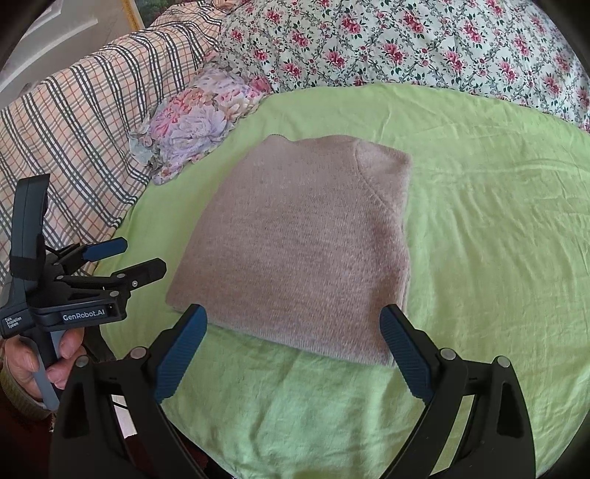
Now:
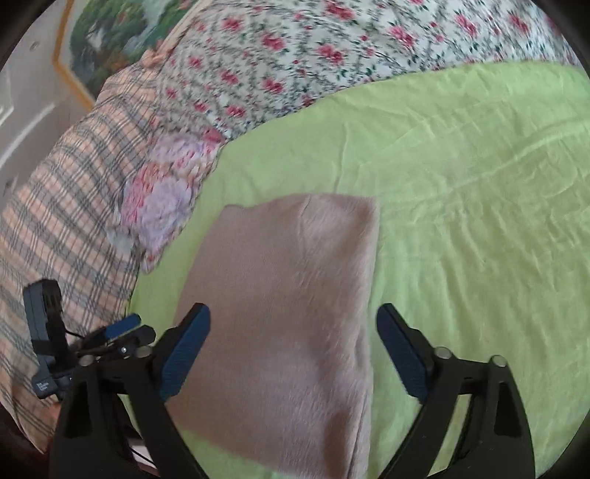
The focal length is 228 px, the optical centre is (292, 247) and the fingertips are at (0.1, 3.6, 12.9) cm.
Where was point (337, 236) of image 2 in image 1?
[383, 165]
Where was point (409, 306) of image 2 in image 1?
[428, 227]
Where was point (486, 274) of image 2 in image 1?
[485, 224]
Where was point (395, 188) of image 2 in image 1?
[421, 159]
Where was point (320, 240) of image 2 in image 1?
[371, 163]
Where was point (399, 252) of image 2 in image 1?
[421, 195]
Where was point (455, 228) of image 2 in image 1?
[464, 194]
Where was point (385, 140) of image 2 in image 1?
[420, 127]
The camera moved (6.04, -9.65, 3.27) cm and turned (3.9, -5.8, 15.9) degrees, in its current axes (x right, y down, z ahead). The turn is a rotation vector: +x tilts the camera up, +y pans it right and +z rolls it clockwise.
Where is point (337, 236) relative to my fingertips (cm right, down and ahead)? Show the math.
Match in image 1: (383, 165)
Lens distortion: too large to triangulate
Depth ≈ 21.0 cm
Right of the camera = (x - centre x) · depth / focal length = (337 - 292) · 21.0 / 228 = 4.1 cm
Down from the camera = (y - centre y) · depth / focal length = (236 - 247) · 21.0 / 228 = -1.0 cm
Offset = (right, down, depth) - fingertips = (4.1, -1.0, 21.0) - (0.1, 3.6, 12.9) = (4.0, -4.6, 8.1) cm
Between the fingers? no
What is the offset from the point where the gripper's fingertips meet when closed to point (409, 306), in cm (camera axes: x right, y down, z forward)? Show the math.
Match in image 1: (428, 227)
Lens distortion: too large to triangulate
Depth ≈ 16.4 cm
Right of the camera ≈ 9.5 cm
Down from the camera ≈ 4.8 cm
Offset = (right, down, depth) - fingertips = (9.5, 4.8, 16.4) - (0.1, 3.6, 12.9) = (9.4, 1.2, 3.5) cm
Between the fingers? no
